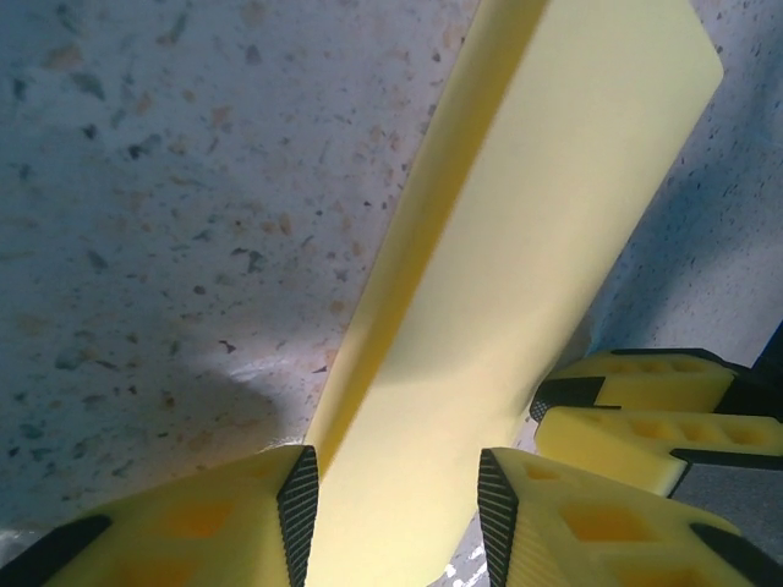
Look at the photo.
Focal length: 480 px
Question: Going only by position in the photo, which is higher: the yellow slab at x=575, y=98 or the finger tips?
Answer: The yellow slab at x=575, y=98 is higher in the photo.

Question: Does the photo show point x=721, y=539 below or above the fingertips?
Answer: Point x=721, y=539 appears below the fingertips in the photo.

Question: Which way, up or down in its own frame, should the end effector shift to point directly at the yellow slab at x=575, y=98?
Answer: Move up.

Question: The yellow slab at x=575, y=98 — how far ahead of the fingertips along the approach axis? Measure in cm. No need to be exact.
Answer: 4 centimeters or so.

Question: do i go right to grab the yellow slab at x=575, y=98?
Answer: Yes.

